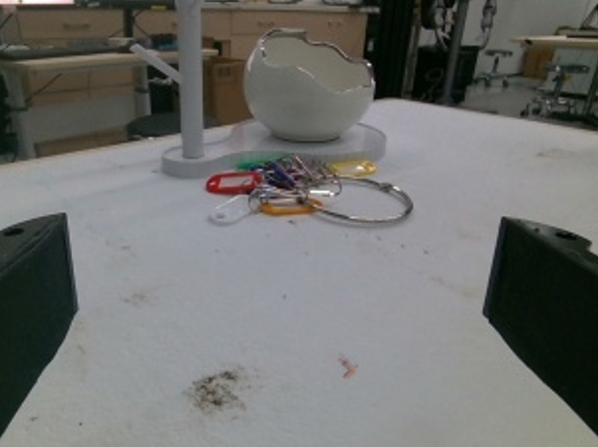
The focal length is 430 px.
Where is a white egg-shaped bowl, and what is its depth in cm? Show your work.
Location: (308, 88)
Edge pixels: (246, 63), (360, 116)
Apparent size = √((360 - 246)² + (116 - 63)²) = 126 px
Actual size ≈ 12.5 cm
Distance from the camera = focal length · actual size / apparent size = 430 · 12.5 / 126 = 42.7 cm
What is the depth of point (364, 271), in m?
0.247
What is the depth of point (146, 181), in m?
0.375
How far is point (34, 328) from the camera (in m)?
0.070
